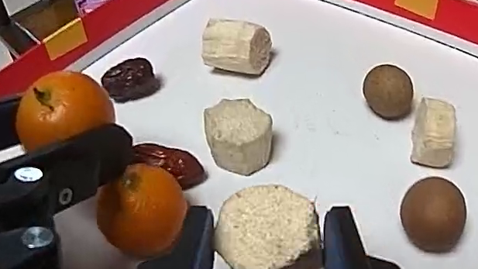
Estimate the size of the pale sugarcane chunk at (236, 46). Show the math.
True size ≈ 3.3 cm
Edges: (202, 40), (270, 52)
Size in the image = √((270 − 202)² + (52 − 40)²) = 69 px
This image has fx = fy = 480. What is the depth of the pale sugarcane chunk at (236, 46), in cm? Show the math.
Distance from the camera = focal length × true size ÷ size in the image = 480 × 3.3 ÷ 69 = 23.0 cm
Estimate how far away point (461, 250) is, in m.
0.153
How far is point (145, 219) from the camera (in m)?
0.146
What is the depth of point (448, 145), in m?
0.171
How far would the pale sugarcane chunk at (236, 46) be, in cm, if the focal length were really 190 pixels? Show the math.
Distance from the camera = focal length × true size ÷ size in the image = 190 × 3.3 ÷ 69 = 9.1 cm
